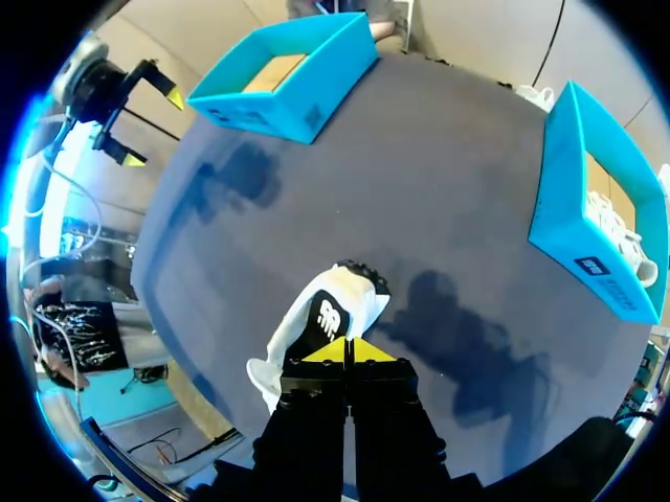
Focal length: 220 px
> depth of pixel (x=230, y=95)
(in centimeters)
26.8 cm
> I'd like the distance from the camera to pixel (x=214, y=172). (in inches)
17.2 in
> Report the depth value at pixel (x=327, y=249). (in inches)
13.4 in
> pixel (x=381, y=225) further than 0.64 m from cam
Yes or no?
no
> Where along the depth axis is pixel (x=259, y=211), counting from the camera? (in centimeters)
38.2 cm
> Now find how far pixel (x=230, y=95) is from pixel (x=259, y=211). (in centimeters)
23.4 cm
